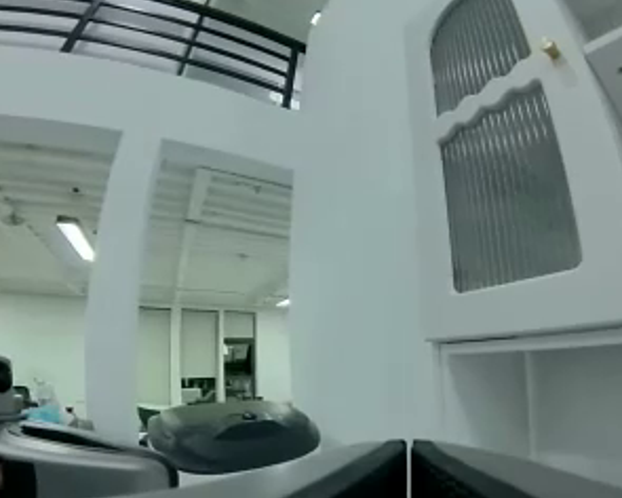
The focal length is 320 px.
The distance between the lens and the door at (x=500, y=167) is 34.7 centimetres.
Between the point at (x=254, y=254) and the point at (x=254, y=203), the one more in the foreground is the point at (x=254, y=203).
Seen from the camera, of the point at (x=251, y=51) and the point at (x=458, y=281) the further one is the point at (x=251, y=51).
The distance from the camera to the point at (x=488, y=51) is 38.7 centimetres.
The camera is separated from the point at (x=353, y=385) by 107.9 centimetres.
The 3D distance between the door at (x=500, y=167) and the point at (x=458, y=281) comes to 15.9 centimetres.
